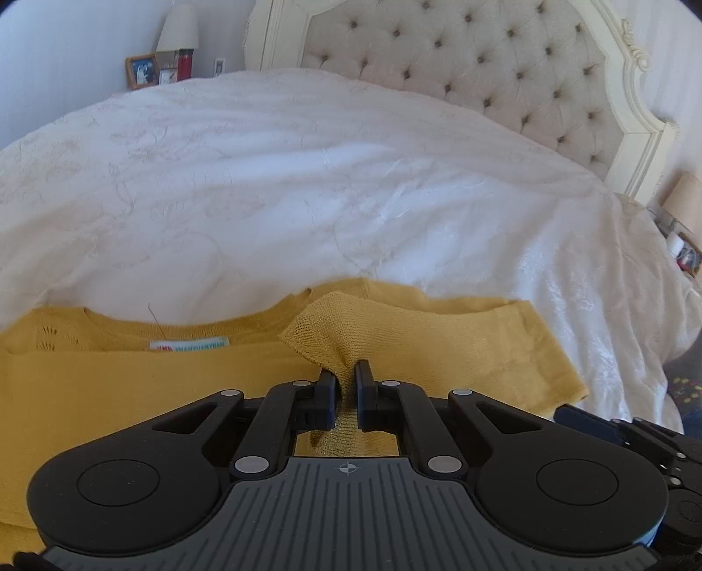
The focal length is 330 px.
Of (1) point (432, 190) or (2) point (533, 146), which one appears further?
(2) point (533, 146)

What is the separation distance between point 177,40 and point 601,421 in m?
1.69

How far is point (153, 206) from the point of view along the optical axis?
0.947 ft

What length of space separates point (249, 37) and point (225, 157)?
1.10 meters

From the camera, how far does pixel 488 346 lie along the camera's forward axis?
262 mm

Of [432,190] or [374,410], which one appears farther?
[432,190]

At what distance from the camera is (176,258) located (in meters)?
0.25

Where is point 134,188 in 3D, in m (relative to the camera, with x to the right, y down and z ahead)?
(-0.245, -0.119, 0.303)

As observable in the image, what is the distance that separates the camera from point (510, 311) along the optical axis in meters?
0.31

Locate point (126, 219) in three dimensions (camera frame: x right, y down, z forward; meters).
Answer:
(-0.222, -0.073, 0.266)

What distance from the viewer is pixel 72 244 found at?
22.6 cm

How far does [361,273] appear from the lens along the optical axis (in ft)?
0.99

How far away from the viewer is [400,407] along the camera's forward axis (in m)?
0.09

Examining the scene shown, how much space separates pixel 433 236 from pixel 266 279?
21.2cm

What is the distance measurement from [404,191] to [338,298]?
0.973 feet

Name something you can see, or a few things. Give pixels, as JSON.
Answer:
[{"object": "folded-in sleeve", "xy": [434, 339]}]

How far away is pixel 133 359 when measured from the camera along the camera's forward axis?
0.18 meters

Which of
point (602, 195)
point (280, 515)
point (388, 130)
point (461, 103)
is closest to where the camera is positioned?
point (280, 515)
